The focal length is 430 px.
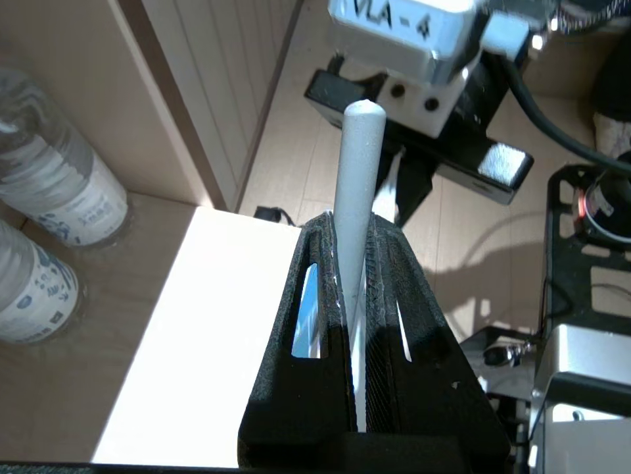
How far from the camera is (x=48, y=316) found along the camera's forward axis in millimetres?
303

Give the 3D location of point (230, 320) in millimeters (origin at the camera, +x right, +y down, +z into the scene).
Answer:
(-68, 67, 342)

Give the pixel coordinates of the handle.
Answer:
(357,178)

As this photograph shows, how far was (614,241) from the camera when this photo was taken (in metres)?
0.50

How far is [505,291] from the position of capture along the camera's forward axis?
1151 mm

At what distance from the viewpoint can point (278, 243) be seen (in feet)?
1.22

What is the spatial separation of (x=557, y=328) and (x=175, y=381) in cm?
40.0

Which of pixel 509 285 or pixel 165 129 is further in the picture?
pixel 509 285

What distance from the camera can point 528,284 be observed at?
115.9 cm

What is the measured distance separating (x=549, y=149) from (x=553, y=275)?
3.337ft

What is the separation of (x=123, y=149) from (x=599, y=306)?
0.51 meters

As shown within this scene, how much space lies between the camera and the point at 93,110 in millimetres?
294

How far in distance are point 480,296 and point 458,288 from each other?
0.06 m

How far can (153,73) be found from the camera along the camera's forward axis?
0.26m

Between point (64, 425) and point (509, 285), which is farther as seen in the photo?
point (509, 285)

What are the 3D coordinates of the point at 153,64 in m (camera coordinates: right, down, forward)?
(-0.096, -0.102, 0.253)

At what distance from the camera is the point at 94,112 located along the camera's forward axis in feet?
0.97

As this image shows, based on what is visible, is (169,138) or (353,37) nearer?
(353,37)
